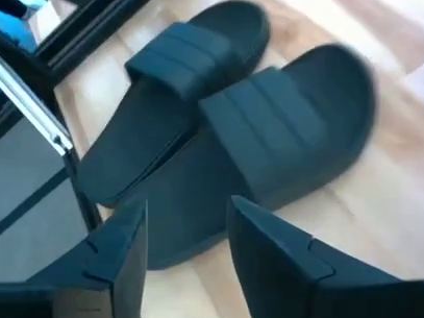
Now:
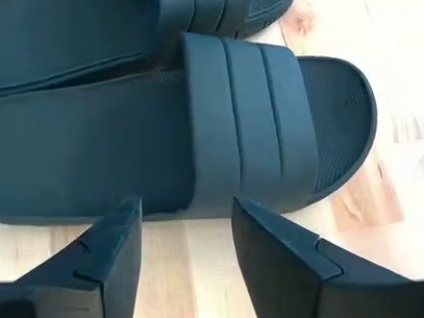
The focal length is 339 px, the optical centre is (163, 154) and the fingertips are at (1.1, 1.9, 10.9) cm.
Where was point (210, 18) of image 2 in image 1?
[216, 79]
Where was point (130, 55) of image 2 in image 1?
[181, 131]
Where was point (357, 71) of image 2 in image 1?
[337, 46]
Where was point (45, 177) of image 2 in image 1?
[170, 228]
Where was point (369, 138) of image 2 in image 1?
[370, 92]
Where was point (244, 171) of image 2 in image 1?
[278, 160]
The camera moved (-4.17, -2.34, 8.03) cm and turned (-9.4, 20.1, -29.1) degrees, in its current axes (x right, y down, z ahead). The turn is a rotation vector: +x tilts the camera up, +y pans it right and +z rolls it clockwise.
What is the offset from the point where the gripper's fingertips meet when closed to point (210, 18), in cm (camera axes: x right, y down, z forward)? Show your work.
Match in image 1: (216, 79)
Lens distortion: small
With the camera's turn undone = (216, 79) rotated by (9.4, -20.1, 29.1) degrees = (146, 28)
Disparity in x = 146 − 210 = -64 px
Pixels from centre = 146 − 163 = -17 px
Depth = (focal length × move right − pixels from centre × move ahead) / disparity = (339 × (-4.17) − (-17) × 8.03) / (-64) = (-1413.63 − (-136.51)) / (-64) = -1277.12 / (-64) = 20.0 cm
Right of the camera = (x − centre x) × depth / focal length = (210 − 163) × 20.0 / 339 = 2.8 cm
Down from the camera = (y − centre y) × depth / focal length = (18 − 154) × 20.0 / 339 = -8.0 cm
Offset = (right, down, depth) − fingertips = (2.8, -8.0, 20.0) − (1.1, 1.9, 10.9) = (1.7, -9.9, 9.1) cm
Would the fingertips close on that exact spot? no
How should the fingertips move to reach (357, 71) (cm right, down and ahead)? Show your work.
Match in image 1: (337, 46)
Lens distortion: small
With the camera's turn undone = (337, 46) rotated by (9.4, -20.1, 29.1) degrees = (253, 66)
Disparity in x = 253 − 357 = -104 px
Pixels from centre = 253 − 163 = 90 px
Depth = (focal length × move right − pixels from centre × move ahead) / disparity = (339 × (-4.17) − 90 × 8.03) / (-104) = (-1413.63 − 722.7) / (-104) = -2136.33 / (-104) = 20.5 cm
Right of the camera ≈ 11.9 cm
Down from the camera ≈ -5.1 cm
Offset = (right, down, depth) − fingertips = (11.9, -5.1, 20.5) − (1.1, 1.9, 10.9) = (10.8, -7.0, 9.6) cm
Would the fingertips close on that exact spot? no
